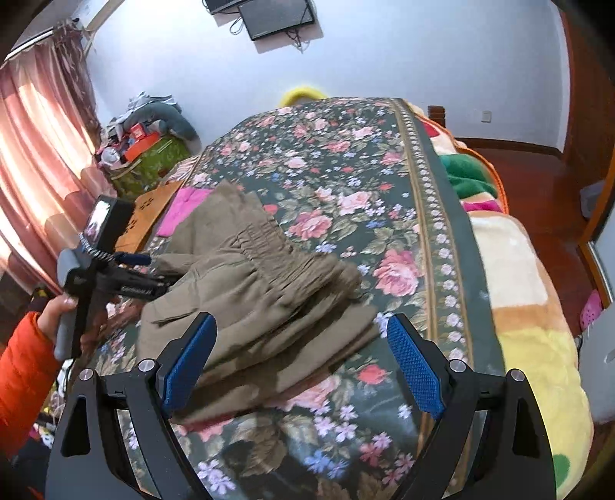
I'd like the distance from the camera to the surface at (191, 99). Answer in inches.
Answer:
52.0 inches
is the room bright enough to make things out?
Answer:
Yes, the room is well lit and things are easy to make out.
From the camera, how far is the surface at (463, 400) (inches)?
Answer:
2.0 inches
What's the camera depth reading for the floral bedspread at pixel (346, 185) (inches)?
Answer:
15.7 inches
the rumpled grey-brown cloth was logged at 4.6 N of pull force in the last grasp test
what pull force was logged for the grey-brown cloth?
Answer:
It was logged at 4.6 N.
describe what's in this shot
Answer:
A gripper with blue pads reaches toward a rumpled grey-brown cloth on a bed with a dark floral cover, while someone in an orange sleeve holds a black device at the left.
